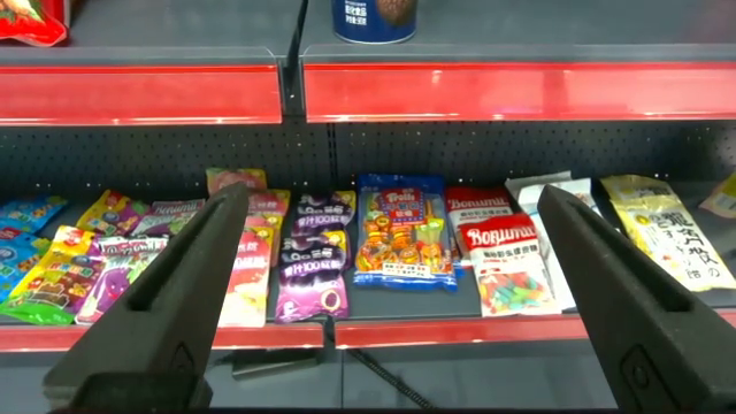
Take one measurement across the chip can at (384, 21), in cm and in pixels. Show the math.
True size ≈ 6.0 cm
Opposite edges: (334, 21), (415, 21)
Apparent size = 415 − 334 = 81 px
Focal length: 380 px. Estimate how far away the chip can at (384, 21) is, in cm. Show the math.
Distance from the camera = focal length × true size / apparent size = 380 × 6.0 / 81 = 28.1 cm
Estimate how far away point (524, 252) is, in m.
0.60
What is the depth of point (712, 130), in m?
0.69
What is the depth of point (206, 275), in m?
0.10
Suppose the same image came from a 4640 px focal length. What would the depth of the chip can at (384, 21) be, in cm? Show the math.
Distance from the camera = focal length × true size / apparent size = 4640 × 6.0 / 81 = 343.7 cm
